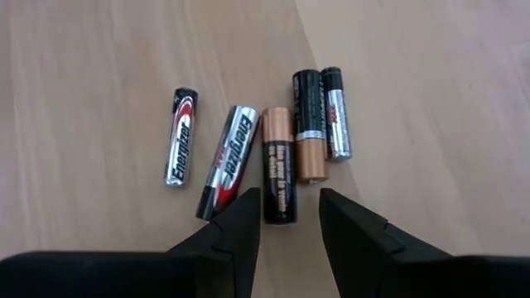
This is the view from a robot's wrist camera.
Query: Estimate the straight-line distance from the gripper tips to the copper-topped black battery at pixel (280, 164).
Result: ~1.4 cm.
